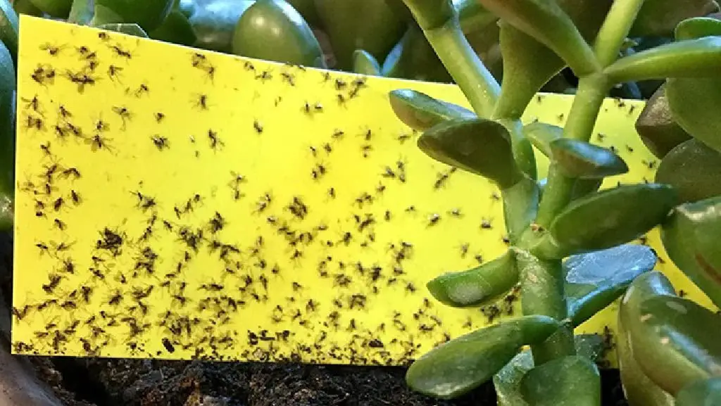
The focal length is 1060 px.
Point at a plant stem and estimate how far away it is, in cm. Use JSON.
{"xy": [573, 131], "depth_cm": 23.5}
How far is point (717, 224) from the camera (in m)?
0.216
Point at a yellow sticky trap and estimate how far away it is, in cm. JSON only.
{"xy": [244, 207], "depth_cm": 30.6}
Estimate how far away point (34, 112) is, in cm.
28.7
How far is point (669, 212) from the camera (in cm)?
22.7
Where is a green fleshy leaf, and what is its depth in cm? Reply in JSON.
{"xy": [475, 356], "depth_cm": 21.8}
